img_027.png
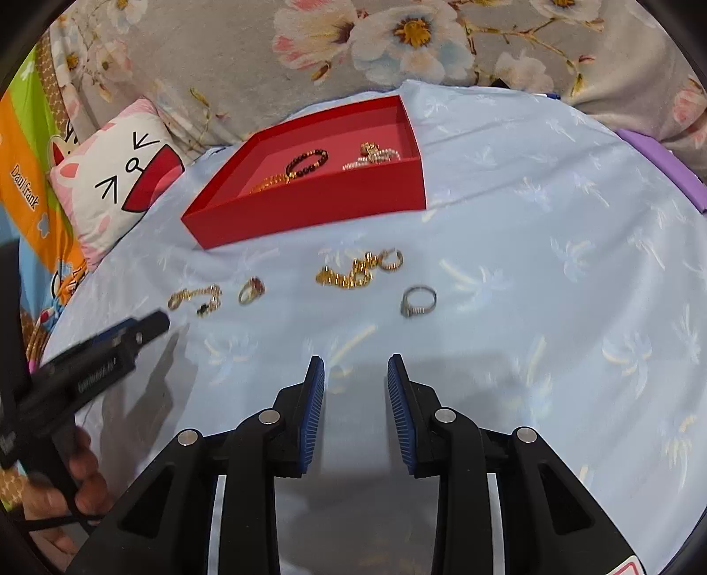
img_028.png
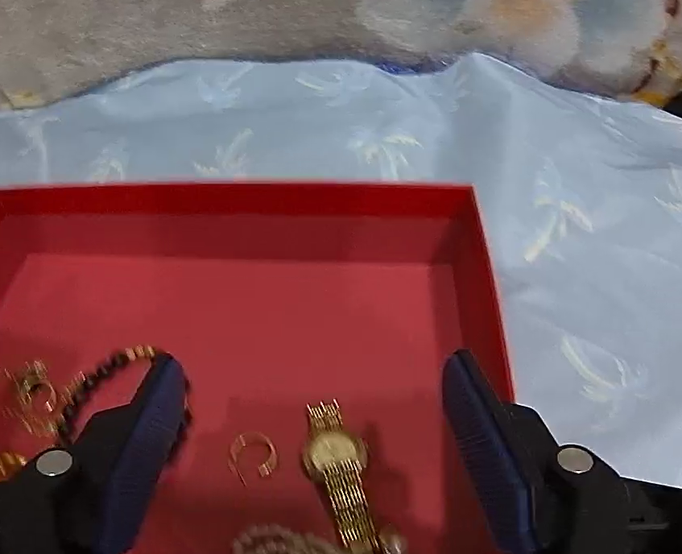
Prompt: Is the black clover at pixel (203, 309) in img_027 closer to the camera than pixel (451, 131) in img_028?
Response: Yep

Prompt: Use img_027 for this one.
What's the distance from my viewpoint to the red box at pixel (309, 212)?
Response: 8.9 inches

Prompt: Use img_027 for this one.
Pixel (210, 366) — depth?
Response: 6.7 inches

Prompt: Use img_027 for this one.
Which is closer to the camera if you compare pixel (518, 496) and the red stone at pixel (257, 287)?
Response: Pixel (518, 496)

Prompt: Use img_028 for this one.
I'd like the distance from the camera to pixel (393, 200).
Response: 8.2 inches

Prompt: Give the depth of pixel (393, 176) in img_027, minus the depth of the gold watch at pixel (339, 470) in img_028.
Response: 1.1 inches

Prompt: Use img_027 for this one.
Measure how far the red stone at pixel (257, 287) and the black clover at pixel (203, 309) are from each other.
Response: 2.2 inches

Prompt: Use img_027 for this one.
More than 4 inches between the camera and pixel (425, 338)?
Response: Yep

